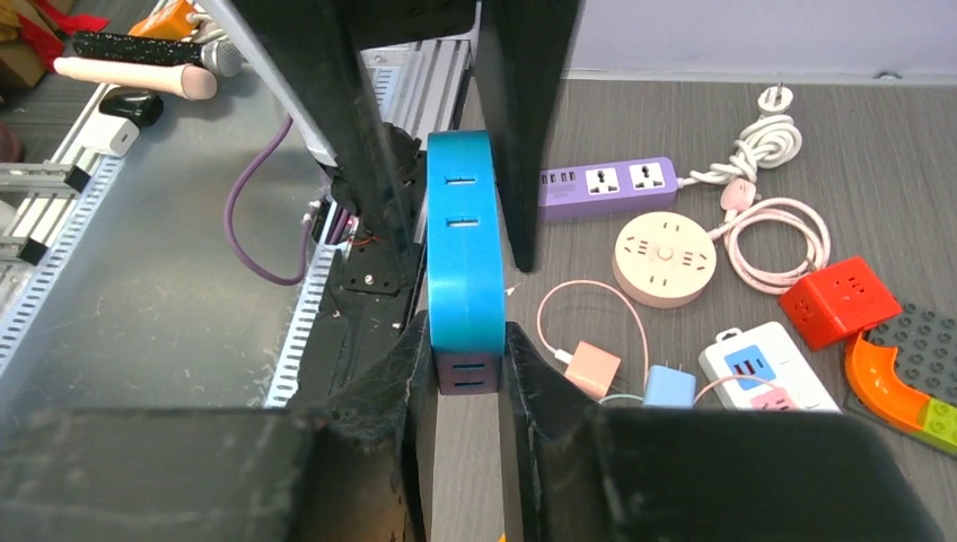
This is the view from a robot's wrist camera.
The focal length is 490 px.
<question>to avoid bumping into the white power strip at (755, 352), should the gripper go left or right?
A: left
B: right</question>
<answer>A: left</answer>
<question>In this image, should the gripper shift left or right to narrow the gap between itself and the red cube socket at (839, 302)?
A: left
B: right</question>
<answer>B: right</answer>
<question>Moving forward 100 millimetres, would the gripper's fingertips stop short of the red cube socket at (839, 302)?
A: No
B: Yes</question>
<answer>B: Yes</answer>
